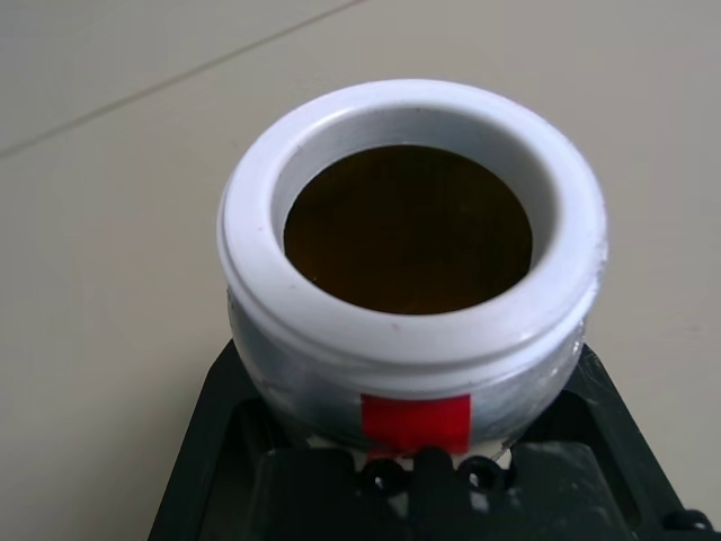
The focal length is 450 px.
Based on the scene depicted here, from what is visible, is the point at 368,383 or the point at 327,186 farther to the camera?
the point at 327,186

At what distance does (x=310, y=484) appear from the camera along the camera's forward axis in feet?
0.199

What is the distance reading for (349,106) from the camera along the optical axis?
0.079 metres

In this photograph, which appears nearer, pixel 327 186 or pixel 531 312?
pixel 531 312

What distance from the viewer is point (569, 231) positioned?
0.066 meters

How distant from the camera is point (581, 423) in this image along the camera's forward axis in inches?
2.98

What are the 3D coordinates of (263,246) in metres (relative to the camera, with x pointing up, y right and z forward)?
(0.004, -0.014, 0.065)

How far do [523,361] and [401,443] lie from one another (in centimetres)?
2.2

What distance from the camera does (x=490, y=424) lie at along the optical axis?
6.8cm

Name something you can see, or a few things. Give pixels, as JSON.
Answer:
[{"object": "bottle", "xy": [411, 259]}]

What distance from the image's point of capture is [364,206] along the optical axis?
0.090m

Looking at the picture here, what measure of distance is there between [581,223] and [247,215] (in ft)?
0.165

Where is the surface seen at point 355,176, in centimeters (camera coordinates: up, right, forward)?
(1.9, -0.1, 8.6)

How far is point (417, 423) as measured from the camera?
65mm

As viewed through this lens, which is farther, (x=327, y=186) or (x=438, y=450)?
(x=327, y=186)

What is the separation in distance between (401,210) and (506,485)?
0.053 meters

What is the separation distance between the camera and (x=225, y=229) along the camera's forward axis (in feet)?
0.221

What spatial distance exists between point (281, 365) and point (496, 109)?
0.056m
